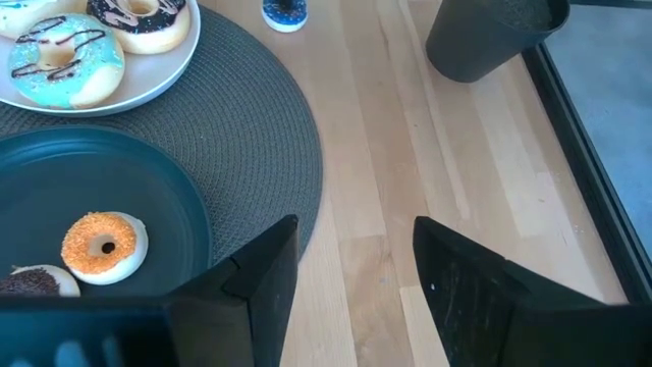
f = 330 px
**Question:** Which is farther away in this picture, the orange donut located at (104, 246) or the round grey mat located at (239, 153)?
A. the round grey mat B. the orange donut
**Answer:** A

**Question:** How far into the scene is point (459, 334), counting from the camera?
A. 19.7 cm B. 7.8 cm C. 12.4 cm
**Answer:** B

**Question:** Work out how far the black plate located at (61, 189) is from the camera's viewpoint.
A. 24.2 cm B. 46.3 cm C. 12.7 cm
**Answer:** A

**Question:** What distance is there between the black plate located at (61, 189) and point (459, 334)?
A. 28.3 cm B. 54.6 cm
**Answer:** A

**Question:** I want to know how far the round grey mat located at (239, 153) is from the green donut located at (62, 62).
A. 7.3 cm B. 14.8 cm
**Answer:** B

